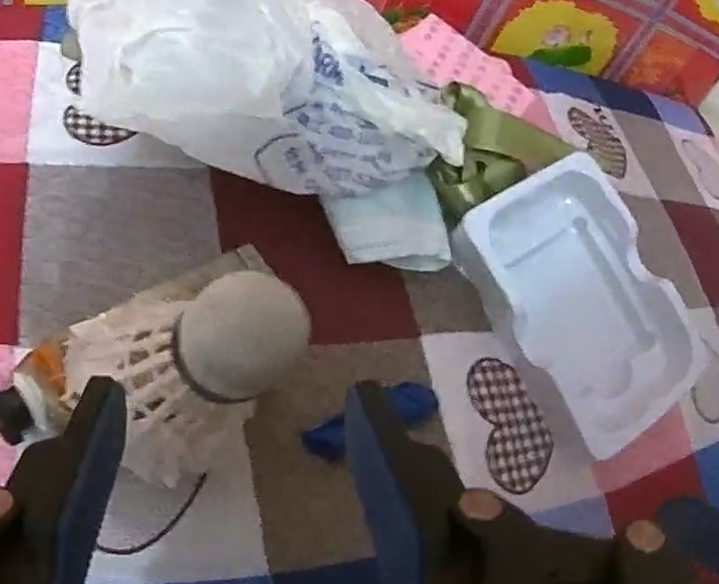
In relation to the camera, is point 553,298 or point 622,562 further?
point 553,298

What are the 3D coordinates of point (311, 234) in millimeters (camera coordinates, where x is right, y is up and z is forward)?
(-19, 23, 230)

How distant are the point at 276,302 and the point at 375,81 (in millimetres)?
148

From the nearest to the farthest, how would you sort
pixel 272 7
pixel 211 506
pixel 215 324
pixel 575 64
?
pixel 215 324 < pixel 211 506 < pixel 272 7 < pixel 575 64

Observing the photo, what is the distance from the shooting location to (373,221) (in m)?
0.22

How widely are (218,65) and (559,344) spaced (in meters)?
0.17

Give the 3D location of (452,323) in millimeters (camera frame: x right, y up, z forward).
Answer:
(39, -13, 235)

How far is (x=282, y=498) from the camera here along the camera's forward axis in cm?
17.8

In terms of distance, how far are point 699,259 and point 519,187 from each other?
198mm

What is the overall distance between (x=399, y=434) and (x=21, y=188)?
0.17 metres

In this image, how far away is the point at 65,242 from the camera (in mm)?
188

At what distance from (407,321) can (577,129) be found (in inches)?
8.06

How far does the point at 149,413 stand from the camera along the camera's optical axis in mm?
132

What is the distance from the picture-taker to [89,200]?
199mm

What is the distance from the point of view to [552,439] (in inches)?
9.01

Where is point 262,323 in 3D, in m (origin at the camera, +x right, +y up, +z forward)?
(-0.019, -0.006, 0.115)

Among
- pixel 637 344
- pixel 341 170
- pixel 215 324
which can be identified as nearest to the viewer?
pixel 215 324

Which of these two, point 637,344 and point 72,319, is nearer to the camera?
point 72,319

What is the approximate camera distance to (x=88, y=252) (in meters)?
0.19

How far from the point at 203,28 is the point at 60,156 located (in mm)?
85

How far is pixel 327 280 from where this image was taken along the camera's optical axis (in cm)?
22.3

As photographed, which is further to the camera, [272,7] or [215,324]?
[272,7]

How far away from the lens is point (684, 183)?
0.38 m
